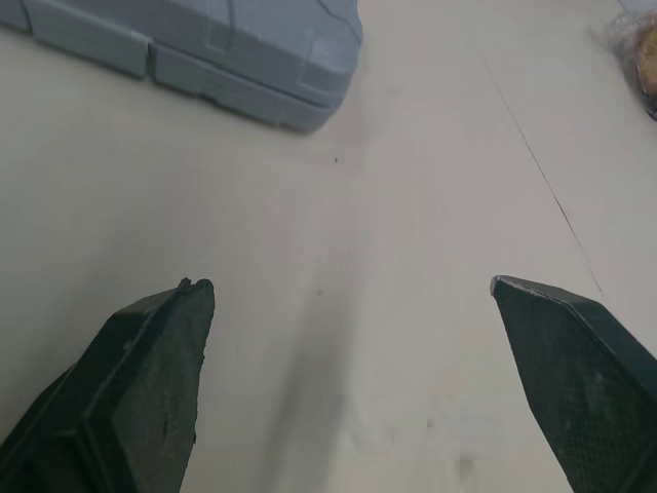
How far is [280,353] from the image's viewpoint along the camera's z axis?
14.2cm

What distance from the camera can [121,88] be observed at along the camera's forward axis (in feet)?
0.515

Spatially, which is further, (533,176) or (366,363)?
(533,176)

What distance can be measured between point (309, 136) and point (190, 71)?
0.058 metres

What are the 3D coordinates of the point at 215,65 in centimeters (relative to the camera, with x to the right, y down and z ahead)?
(-4.5, -7.2, 15.8)

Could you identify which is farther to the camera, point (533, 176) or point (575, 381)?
point (533, 176)

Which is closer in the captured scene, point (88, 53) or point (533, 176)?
point (88, 53)

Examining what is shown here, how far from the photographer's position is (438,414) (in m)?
0.156

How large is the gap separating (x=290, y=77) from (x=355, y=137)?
1.96 inches

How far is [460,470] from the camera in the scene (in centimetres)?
14.9

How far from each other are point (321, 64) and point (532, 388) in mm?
138

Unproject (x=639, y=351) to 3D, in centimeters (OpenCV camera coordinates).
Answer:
(4.7, 1.6, 6.0)

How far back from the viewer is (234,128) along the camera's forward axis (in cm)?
17.4

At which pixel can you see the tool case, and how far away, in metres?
(216,46), 0.155 metres

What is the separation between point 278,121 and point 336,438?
132 millimetres

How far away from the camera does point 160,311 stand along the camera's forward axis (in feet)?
0.234

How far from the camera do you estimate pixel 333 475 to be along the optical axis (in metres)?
0.132

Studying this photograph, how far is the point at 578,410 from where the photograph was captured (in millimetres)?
67
